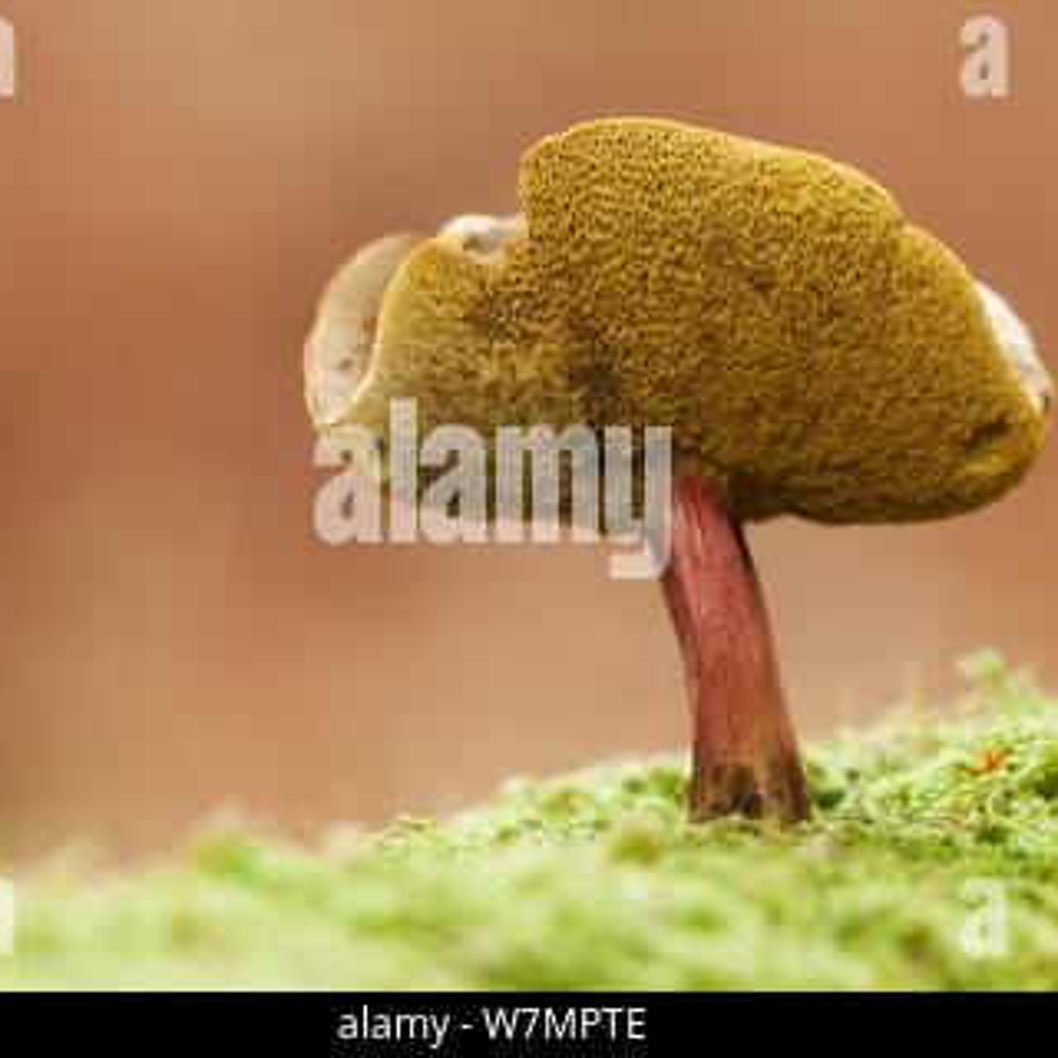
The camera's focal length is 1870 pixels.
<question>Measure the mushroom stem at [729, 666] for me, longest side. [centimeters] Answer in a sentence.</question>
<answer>Taking its longest dimension, the mushroom stem at [729, 666] measures about 3.4 centimeters.</answer>
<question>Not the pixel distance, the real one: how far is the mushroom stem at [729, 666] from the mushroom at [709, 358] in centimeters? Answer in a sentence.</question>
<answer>Measured in 3D, the distance from the mushroom stem at [729, 666] to the mushroom at [709, 358] is 3.2 centimeters.</answer>
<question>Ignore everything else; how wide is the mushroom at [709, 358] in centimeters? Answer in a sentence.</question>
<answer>Measured across, the mushroom at [709, 358] comes to 5.9 centimeters.</answer>
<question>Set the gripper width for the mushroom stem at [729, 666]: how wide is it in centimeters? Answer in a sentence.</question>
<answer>Width-wise, the mushroom stem at [729, 666] comes in at 0.9 centimeters.</answer>
